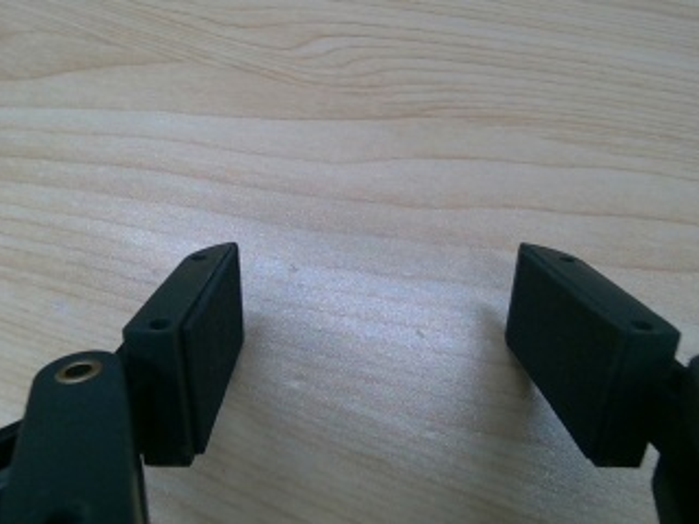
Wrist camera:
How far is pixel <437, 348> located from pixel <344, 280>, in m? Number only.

0.027

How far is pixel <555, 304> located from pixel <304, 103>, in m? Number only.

0.097

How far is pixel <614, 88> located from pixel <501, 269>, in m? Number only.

0.081

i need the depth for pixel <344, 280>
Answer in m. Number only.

0.115

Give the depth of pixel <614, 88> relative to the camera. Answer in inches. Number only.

6.0

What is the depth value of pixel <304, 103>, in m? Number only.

0.144

